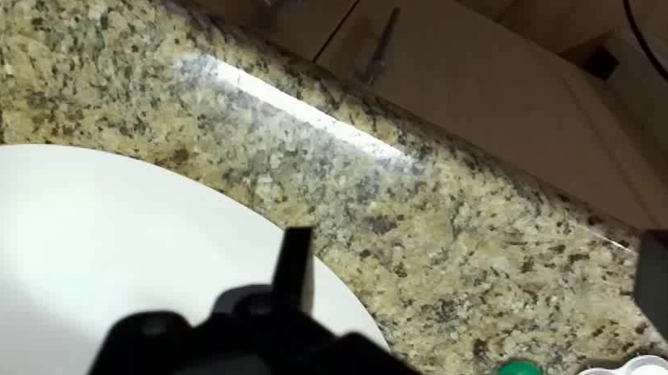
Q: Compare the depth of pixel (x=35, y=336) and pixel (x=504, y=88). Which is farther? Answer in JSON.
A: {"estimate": "pixel (x=504, y=88)"}
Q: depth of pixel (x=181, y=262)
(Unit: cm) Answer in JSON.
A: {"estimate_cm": 43.4}
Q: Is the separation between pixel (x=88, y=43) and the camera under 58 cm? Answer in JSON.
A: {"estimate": true}
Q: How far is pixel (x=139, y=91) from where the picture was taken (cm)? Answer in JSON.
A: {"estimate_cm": 36.4}
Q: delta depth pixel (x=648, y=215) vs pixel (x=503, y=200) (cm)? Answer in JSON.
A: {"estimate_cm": 15.1}
